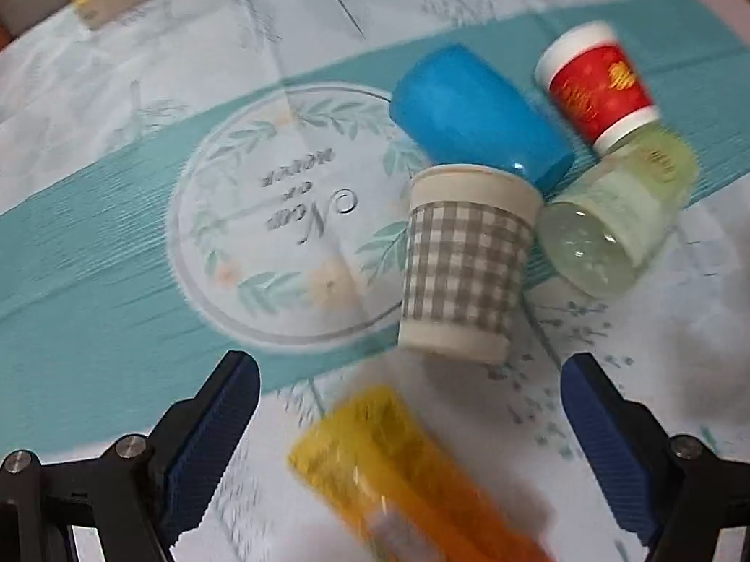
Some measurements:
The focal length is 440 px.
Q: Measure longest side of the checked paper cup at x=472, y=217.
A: 92 mm
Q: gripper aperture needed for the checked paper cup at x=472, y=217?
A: 59 mm
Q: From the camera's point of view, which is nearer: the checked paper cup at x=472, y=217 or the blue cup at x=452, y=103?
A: The checked paper cup
